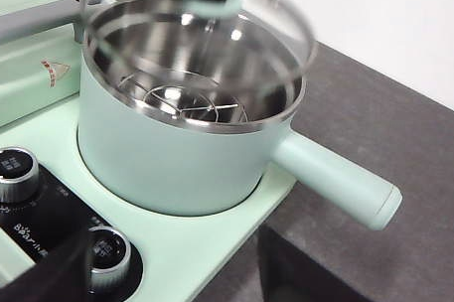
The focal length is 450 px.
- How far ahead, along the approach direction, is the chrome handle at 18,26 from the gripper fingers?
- About 0.216 m.
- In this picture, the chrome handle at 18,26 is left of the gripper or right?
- I'm going with left.
